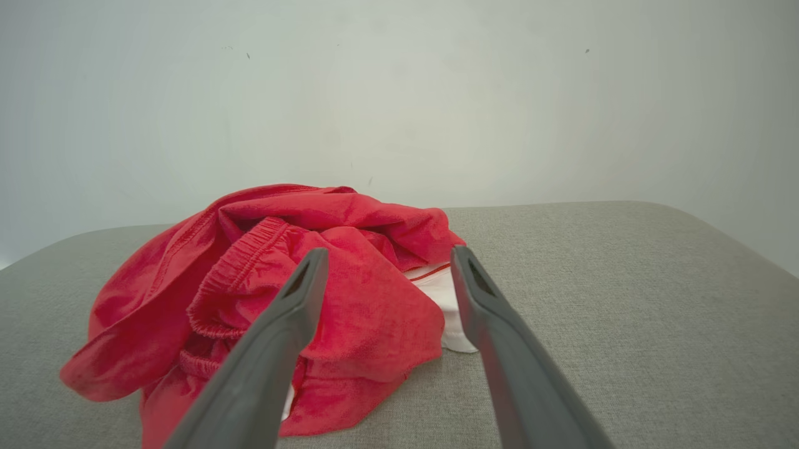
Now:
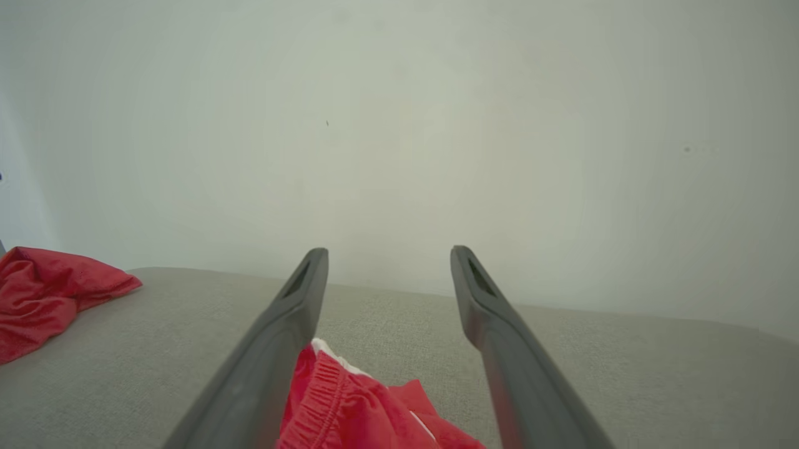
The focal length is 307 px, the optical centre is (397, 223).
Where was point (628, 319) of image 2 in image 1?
[537, 204]
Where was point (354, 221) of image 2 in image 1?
[294, 158]
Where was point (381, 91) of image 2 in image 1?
[298, 19]
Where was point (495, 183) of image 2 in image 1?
[421, 103]
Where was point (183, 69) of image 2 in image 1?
[82, 18]
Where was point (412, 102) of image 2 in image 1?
[331, 28]
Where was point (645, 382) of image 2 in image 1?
[541, 240]
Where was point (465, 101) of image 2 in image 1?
[382, 22]
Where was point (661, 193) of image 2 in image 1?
[565, 95]
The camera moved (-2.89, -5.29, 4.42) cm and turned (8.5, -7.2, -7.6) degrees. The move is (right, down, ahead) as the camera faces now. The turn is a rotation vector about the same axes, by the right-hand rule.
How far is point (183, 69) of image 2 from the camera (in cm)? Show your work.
In image 1: (82, 18)
Lens distortion: too large to triangulate
Estimated depth ≈ 59.4 cm
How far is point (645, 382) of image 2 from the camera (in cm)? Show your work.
In image 1: (541, 240)
Lens distortion: too large to triangulate
Estimated depth ≈ 26.7 cm
